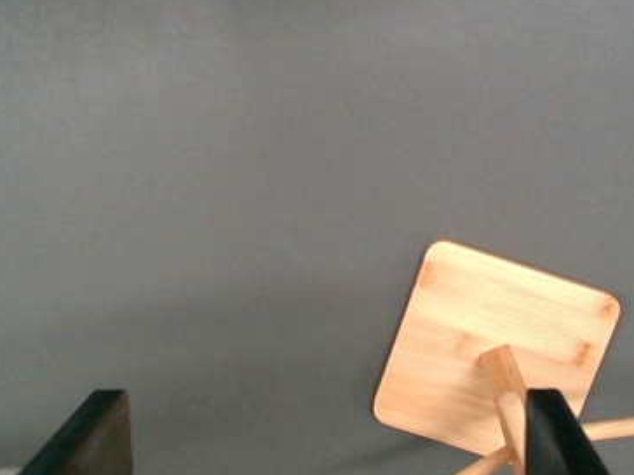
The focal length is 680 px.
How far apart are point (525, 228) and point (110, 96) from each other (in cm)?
34.8

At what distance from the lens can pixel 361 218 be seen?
0.542 m

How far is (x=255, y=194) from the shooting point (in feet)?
1.797

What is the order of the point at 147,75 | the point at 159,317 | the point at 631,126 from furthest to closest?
1. the point at 159,317
2. the point at 147,75
3. the point at 631,126

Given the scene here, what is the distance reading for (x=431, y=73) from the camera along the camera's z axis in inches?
20.14

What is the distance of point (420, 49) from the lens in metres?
0.508

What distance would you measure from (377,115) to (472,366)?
0.218m

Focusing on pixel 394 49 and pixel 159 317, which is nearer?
pixel 394 49

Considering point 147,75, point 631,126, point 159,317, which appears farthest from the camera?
point 159,317

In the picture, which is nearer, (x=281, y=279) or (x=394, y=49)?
(x=394, y=49)

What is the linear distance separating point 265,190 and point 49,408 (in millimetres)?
271

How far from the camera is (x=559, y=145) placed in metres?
0.513

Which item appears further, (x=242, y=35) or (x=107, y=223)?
(x=107, y=223)

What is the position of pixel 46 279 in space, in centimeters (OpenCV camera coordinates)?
(-22.6, 3.4, 58.3)

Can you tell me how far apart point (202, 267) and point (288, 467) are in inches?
7.40

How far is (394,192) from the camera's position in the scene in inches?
21.06

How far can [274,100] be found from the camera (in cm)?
52.9

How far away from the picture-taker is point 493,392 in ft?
1.586

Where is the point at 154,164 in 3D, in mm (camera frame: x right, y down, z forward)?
(-131, -60, 551)

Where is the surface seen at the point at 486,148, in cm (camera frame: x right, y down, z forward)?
(13.3, -7.0, 51.9)

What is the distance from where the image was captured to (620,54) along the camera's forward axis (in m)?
0.493

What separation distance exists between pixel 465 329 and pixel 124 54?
0.351 meters

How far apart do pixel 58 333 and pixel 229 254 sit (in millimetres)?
164
